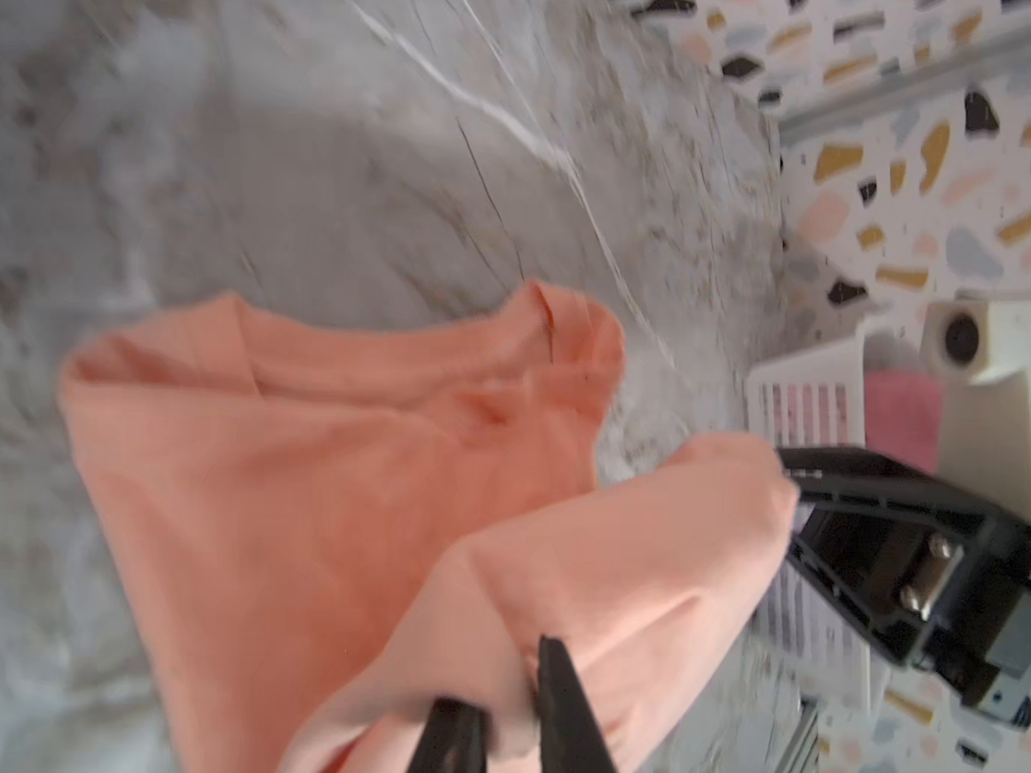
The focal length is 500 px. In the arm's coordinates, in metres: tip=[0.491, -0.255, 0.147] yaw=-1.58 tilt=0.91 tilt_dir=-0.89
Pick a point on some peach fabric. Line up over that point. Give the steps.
Peach fabric: pixel (275, 570)
Spot straight below the gripper: (273, 557)
Gap right in the image ≈ 0.000 m
Gap up in the image ≈ -0.004 m
Image right, in the arm's axes = (cos(yaw), sin(yaw)) = (cos(-1.58), sin(-1.58)) = (-0.009, -1.000)
Image up, in the arm's axes = (-sin(yaw), cos(yaw)) = (1.000, -0.009)
Move = gap right * image right + gap up * image up = 0.000 * (-0.009, -1.000) + (-0.004) * (1.000, -0.009) = (-0.004, 0.000) m
New position = tip + move = (0.491, -0.255) + (-0.004, 0.000) = (0.487, -0.255) m
Length of the move = sqrt((-0.004)^2 + 0.000^2) = 0.004 m
Lined up already (within 0.02 m)? 0.004 < 0.02, so yes
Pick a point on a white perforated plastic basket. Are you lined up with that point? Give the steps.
White perforated plastic basket: pixel (804, 388)
Spot straight below the gripper: (273, 557)
Gap right in the image ≈ 0.433 m
Gap up in the image ≈ 0.069 m
Image right, in the arm's axes = (cos(yaw), sin(yaw)) = (cos(-1.58), sin(-1.58)) = (-0.009, -1.000)
Image up, in the arm's axes = (-sin(yaw), cos(yaw)) = (1.000, -0.009)
Move = gap right * image right + gap up * image up = 0.433 * (-0.009, -1.000) + 0.069 * (1.000, -0.009) = (0.065, -0.434) m
New position = tip + move = (0.491, -0.255) + (0.065, -0.434) = (0.556, -0.689) m
Length of the move = sqrt(0.065^2 + (-0.434)^2) = 0.439 m
Lined up (within 0.02 m)? 0.439 >= 0.02, so no
